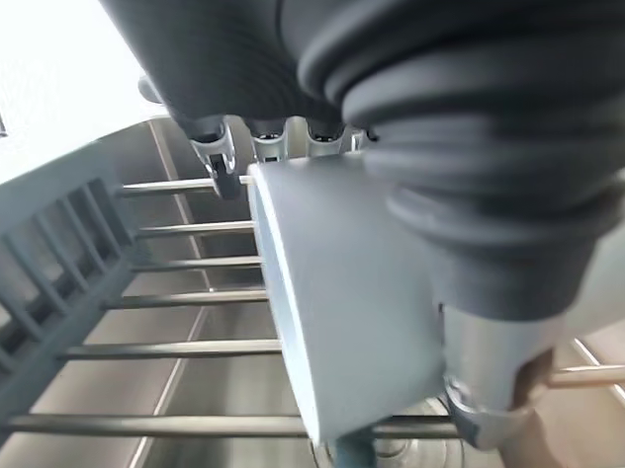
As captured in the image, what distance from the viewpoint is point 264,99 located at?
0.088 m

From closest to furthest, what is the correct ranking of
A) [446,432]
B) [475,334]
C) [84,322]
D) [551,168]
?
1. [551,168]
2. [475,334]
3. [446,432]
4. [84,322]

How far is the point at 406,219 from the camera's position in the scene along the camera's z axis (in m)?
0.066

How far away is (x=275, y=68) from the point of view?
75mm

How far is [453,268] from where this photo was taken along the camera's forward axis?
0.207ft

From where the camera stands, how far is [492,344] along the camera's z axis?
2.70 inches

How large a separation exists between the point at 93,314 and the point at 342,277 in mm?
249

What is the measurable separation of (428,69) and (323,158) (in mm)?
53

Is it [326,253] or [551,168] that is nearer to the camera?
[551,168]

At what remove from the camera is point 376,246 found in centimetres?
7.9

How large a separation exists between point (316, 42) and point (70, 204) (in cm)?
24.5

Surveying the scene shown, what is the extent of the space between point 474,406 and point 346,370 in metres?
0.039

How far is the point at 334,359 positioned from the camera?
73 millimetres

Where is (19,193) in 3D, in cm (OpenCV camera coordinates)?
(-17.2, -2.4, 18.6)

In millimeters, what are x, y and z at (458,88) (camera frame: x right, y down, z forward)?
(21, -21, 46)

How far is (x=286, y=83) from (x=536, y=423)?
0.129 meters

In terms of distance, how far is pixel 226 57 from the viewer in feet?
0.240

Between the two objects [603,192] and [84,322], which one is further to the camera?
[84,322]

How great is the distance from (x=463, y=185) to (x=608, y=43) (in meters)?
0.024

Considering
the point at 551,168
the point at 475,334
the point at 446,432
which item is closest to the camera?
the point at 551,168

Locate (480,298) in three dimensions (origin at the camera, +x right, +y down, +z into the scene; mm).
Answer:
(35, 14, 63)

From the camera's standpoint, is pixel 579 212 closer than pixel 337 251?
Yes

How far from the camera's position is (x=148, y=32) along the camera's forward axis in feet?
0.220
